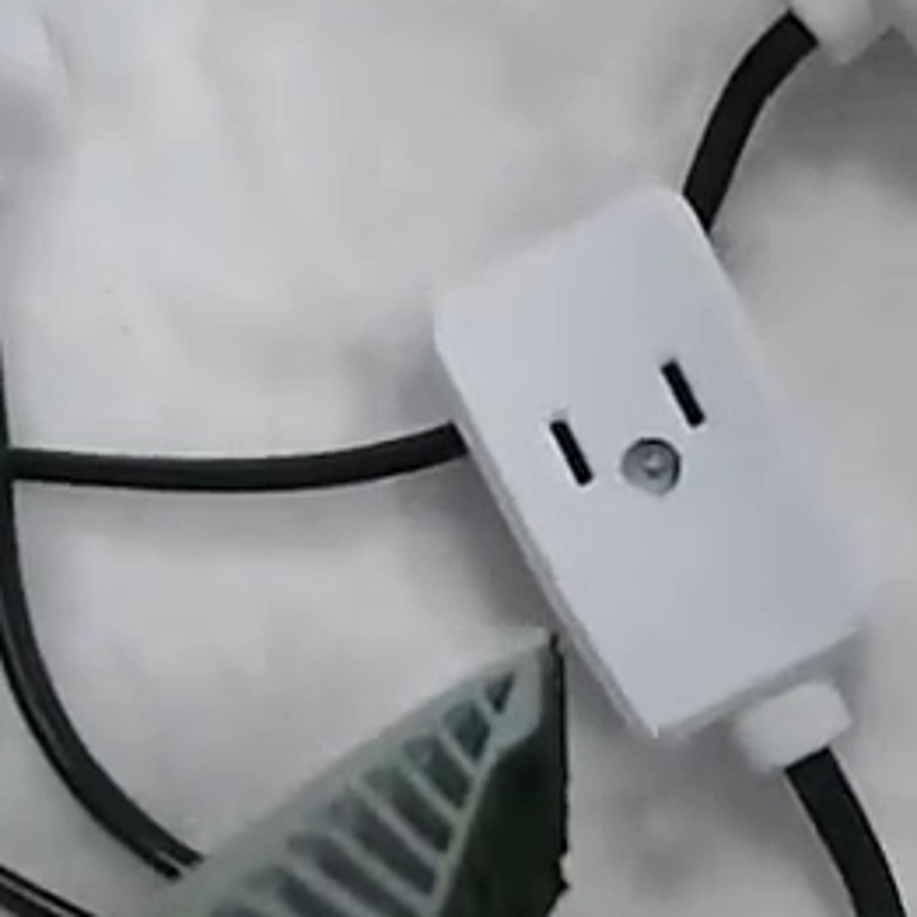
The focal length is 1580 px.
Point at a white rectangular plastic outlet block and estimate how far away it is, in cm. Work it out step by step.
Location: (645, 463)
Opposite edges: (541, 246), (765, 694)
Apparent size = √((765 − 541)² + (694 − 246)²) = 501 px
Actual size ≈ 4.9 cm
Depth = focal length × actual size / apparent size = 1580 × 4.9 / 501 = 15.5 cm
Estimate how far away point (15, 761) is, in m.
0.184
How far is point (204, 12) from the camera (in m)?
0.188
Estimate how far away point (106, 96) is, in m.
0.189
